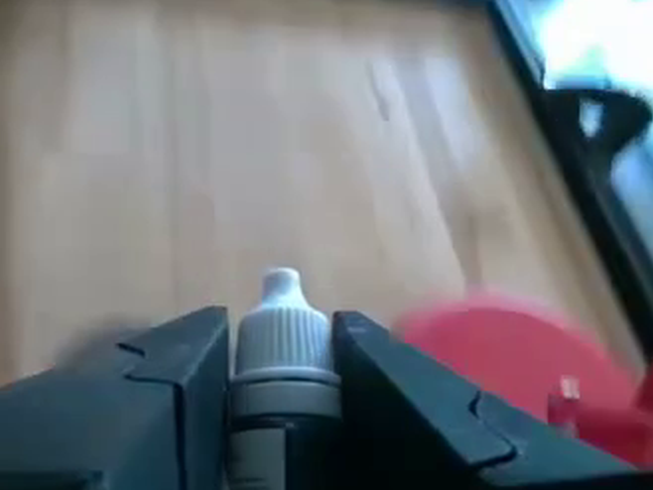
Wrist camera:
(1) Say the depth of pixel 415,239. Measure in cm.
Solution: 36.6 cm
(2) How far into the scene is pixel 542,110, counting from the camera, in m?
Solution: 0.463 m
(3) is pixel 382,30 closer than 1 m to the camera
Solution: Yes
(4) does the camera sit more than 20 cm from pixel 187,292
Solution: Yes
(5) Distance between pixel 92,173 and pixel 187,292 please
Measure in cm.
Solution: 8.0 cm
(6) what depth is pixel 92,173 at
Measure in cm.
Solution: 31.1 cm
